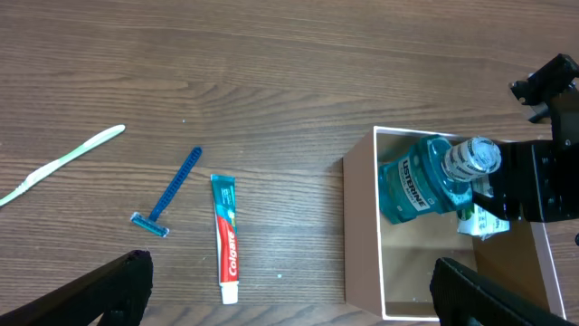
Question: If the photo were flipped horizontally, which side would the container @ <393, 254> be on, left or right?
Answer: left

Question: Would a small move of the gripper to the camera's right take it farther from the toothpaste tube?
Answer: yes

